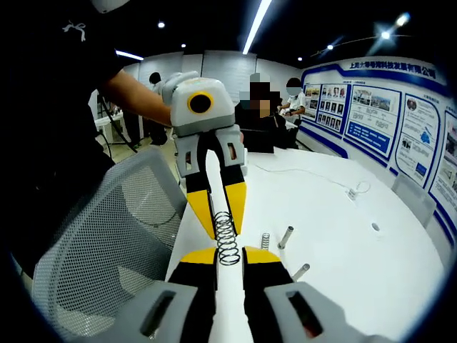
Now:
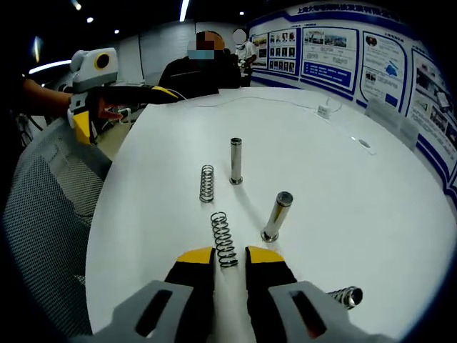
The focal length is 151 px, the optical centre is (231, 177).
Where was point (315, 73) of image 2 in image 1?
[357, 135]
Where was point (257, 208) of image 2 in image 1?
[289, 265]
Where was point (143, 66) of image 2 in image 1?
hidden
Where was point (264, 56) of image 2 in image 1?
[314, 108]
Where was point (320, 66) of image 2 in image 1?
[364, 128]
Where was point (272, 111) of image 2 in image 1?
[314, 188]
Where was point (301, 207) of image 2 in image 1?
[312, 269]
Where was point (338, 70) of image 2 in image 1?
[378, 134]
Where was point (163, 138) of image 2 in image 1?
hidden
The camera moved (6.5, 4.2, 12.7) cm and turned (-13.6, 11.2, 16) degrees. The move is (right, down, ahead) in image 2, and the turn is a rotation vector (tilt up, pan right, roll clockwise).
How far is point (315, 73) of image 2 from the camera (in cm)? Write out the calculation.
Match in image 1: (357, 135)
Lens distortion: too large to triangulate
Estimated depth ≈ 180.2 cm
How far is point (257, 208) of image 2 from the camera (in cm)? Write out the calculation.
Match in image 1: (289, 265)
Lens distortion: too large to triangulate
Estimated depth ≈ 15.9 cm
